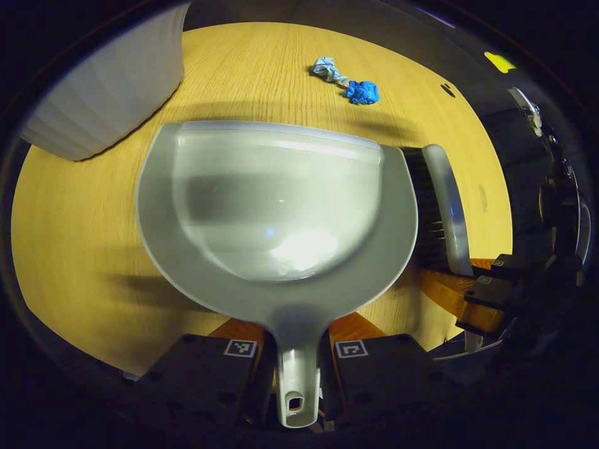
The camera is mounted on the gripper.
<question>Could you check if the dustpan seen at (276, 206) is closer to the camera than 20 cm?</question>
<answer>yes</answer>
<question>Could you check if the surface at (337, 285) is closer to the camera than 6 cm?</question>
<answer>no</answer>
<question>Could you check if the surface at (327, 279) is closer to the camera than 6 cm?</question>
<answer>no</answer>
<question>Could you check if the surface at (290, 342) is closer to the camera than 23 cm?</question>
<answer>yes</answer>
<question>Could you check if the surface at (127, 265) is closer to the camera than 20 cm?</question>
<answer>yes</answer>
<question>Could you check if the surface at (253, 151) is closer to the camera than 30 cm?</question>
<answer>yes</answer>
